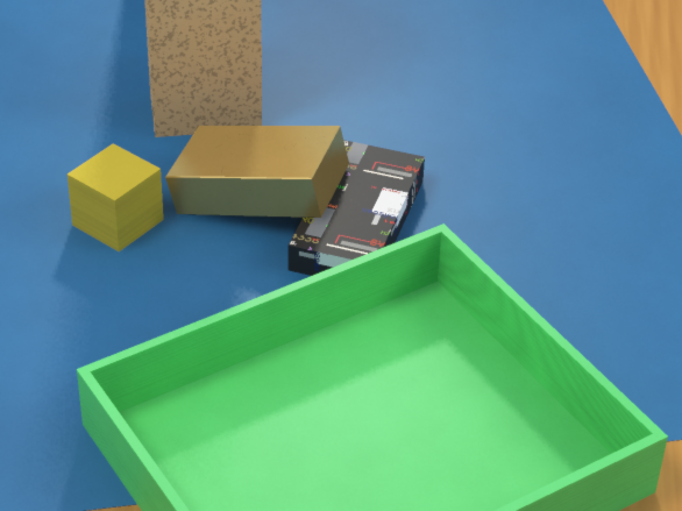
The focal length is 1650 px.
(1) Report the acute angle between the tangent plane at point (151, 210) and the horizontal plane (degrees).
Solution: 90 degrees.
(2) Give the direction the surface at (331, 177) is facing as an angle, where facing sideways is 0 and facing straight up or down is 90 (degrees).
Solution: 14 degrees.
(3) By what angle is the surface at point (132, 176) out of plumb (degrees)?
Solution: 90 degrees.
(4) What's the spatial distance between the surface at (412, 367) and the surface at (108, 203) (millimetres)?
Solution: 159 millimetres.
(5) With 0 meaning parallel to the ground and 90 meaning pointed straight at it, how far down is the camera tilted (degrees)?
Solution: 41 degrees.
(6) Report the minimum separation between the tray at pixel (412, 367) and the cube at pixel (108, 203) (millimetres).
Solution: 91 millimetres.
